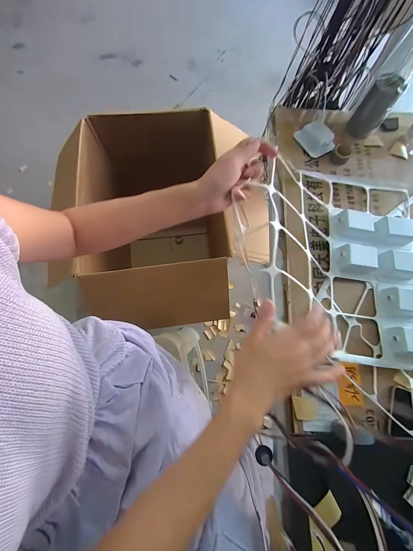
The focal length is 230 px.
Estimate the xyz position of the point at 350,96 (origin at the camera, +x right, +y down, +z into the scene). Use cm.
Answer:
(33.6, -41.8, 54.1)

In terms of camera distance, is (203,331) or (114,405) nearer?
(114,405)

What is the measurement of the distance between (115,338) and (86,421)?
0.442ft

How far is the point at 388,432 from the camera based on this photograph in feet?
1.14

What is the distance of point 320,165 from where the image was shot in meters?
0.50

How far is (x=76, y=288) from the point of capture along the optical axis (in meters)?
0.56

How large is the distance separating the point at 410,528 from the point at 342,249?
0.40 m

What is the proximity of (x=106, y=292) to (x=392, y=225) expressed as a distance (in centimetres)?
62.1

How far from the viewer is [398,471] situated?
33.0 cm

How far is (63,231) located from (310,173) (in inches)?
18.21

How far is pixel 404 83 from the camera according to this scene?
1.391 feet

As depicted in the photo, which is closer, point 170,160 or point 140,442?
point 140,442

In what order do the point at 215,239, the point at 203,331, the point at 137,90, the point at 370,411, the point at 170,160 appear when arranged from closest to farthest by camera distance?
the point at 370,411, the point at 170,160, the point at 203,331, the point at 215,239, the point at 137,90

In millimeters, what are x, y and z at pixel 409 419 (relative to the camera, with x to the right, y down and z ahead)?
(306, 216, 349)

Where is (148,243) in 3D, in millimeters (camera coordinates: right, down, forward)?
(-280, -155, 1123)

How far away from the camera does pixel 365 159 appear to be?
0.50 m

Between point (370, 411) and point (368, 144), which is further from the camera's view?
point (368, 144)

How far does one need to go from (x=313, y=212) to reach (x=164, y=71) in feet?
5.14

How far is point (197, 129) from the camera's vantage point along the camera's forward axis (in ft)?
2.50

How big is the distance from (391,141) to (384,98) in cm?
11.1

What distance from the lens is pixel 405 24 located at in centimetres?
40.2

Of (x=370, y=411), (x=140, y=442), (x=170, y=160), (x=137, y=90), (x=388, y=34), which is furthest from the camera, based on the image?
(x=137, y=90)

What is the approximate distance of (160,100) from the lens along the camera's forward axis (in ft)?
5.10
